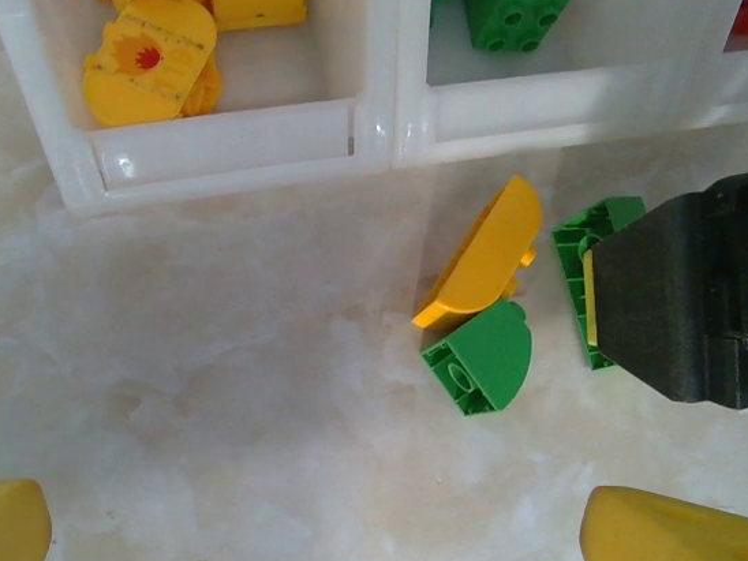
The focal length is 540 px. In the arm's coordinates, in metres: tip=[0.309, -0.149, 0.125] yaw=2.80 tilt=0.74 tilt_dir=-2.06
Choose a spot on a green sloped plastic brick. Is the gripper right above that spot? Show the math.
Green sloped plastic brick: pixel (481, 362)
Where the gripper would land: (273, 488)
Gap right in the picture ~ 0.069 m
Gap up in the picture ~ 0.044 m
Picture right, in the arm's axes = (cos(yaw), sin(yaw)) = (cos(2.80), sin(2.80)) = (-0.942, 0.335)
Picture up, in the arm's axes = (-sin(yaw), cos(yaw)) = (-0.335, -0.942)
Move = gap right * picture right + gap up * picture up = 0.069 * (-0.942, 0.335) + 0.044 * (-0.335, -0.942) = (-0.080, -0.018) m
New position = tip + move = (0.309, -0.149) + (-0.080, -0.018) = (0.229, -0.167) m
Length of the move = sqrt((-0.080)**2 + (-0.018)**2) = 0.082 m
Lined up (within 0.02 m)? 0.082 >= 0.02, so no
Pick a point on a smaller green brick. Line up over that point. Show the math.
Smaller green brick: pixel (512, 17)
Where the gripper would land: (273, 488)
Gap right in the picture ~ 0.097 m
Gap up in the picture ~ 0.198 m
Picture right, in the arm's axes = (cos(yaw), sin(yaw)) = (cos(2.80), sin(2.80)) = (-0.942, 0.335)
Picture up, in the arm's axes = (-sin(yaw), cos(yaw)) = (-0.335, -0.942)
Move = gap right * picture right + gap up * picture up = 0.097 * (-0.942, 0.335) + 0.198 * (-0.335, -0.942) = (-0.158, -0.154) m
New position = tip + move = (0.309, -0.149) + (-0.158, -0.154) = (0.151, -0.303) m
Length of the move = sqrt((-0.158)**2 + (-0.154)**2) = 0.221 m
Lined up before the move (within 0.02 m)? 0.221 >= 0.02, so no
